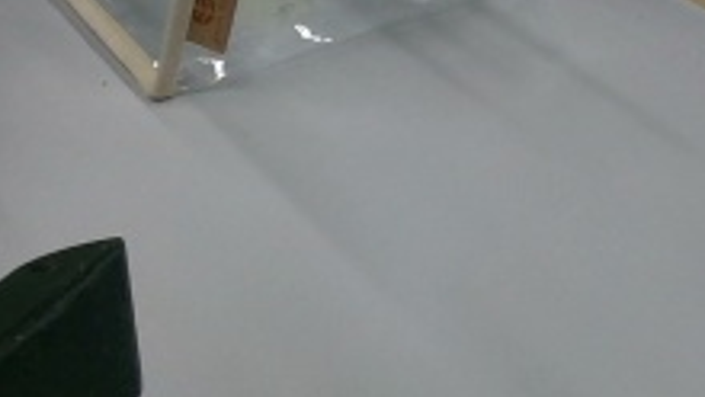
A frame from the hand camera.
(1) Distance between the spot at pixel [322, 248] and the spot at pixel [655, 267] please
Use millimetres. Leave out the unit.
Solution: 131
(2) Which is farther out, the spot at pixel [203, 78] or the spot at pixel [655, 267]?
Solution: spot at pixel [203, 78]
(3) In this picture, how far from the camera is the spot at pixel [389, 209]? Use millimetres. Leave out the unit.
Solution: 280
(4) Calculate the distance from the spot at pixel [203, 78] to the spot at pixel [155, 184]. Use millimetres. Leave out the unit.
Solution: 71
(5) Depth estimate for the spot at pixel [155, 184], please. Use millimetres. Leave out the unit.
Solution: 282
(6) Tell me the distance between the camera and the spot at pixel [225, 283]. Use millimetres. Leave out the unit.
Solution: 249
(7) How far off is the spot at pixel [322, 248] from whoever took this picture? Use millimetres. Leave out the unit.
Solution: 263
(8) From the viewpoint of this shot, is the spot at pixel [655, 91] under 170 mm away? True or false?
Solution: False
